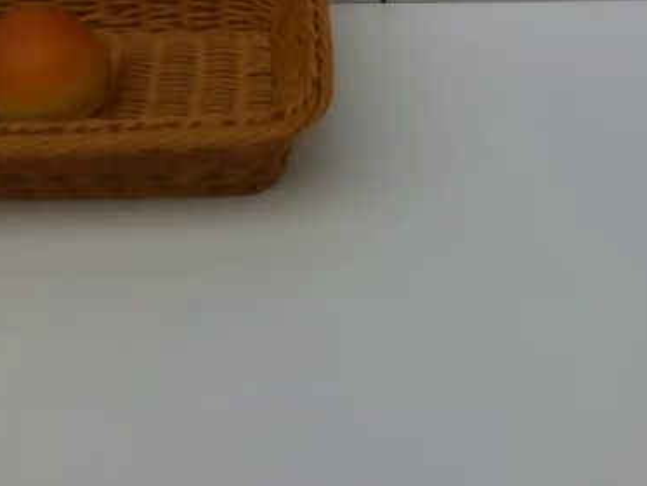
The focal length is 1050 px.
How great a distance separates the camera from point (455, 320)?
487 millimetres

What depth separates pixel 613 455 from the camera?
0.430 meters

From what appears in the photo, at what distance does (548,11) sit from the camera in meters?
0.666

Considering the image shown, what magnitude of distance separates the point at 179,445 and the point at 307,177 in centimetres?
17.6

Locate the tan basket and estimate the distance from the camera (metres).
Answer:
(294,47), 0.579 metres

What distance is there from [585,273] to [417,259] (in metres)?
0.081

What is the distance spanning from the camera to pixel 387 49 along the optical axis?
25.21 inches

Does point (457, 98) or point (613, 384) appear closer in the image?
point (613, 384)

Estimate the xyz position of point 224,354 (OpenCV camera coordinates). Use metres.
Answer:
(-0.044, 0.050, 0.475)

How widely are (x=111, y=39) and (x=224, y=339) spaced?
245 millimetres

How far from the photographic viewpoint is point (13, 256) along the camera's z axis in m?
0.522

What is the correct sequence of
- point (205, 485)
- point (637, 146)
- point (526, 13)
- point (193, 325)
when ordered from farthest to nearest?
point (526, 13) > point (637, 146) > point (193, 325) > point (205, 485)

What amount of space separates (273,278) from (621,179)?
0.635ft

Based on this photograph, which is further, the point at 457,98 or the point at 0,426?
the point at 457,98

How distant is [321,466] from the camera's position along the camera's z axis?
43.1 centimetres

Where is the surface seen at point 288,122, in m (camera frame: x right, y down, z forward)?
(-0.016, -0.056, 0.493)

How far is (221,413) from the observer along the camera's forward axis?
0.451 meters

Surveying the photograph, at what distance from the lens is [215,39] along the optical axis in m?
0.641
